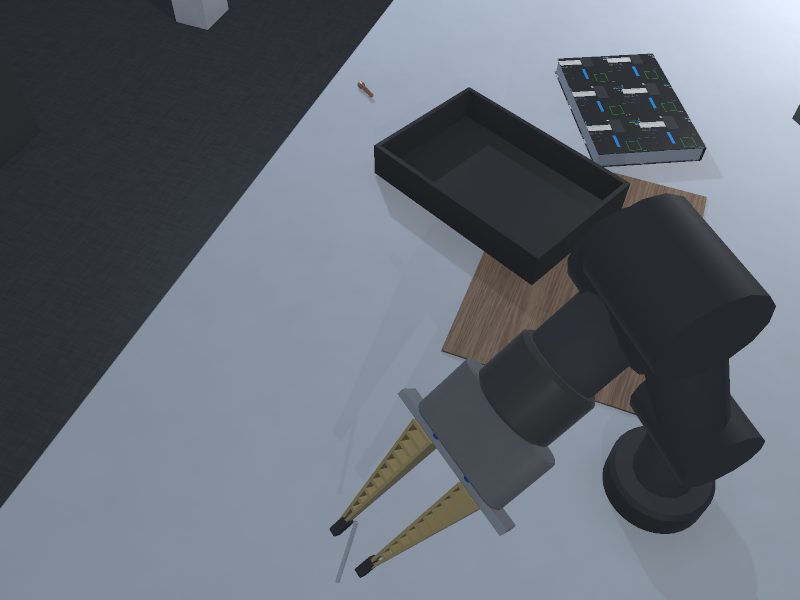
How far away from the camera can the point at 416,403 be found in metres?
0.510

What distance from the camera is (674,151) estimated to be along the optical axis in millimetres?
948

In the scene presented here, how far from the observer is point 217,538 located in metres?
0.645

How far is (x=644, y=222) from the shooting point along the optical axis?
397 millimetres

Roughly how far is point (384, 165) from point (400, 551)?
0.519m

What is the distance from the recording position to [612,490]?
65.7 centimetres

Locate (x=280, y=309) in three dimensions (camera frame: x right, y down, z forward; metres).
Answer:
(-0.127, 0.010, 0.800)

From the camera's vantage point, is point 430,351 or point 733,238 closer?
point 430,351

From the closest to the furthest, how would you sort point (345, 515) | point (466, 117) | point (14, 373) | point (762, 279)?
1. point (345, 515)
2. point (762, 279)
3. point (466, 117)
4. point (14, 373)

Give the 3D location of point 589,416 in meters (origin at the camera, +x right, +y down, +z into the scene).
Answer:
(0.182, 0.112, 0.727)

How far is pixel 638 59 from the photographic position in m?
1.062

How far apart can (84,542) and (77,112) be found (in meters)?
1.769

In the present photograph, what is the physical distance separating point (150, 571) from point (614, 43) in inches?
37.26

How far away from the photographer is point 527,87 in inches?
41.44

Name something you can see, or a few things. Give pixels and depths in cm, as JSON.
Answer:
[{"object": "book", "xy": [628, 111], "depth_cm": 98.8}]

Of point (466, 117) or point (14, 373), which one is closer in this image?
point (466, 117)

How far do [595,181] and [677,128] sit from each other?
16.3cm

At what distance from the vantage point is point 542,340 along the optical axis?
456mm
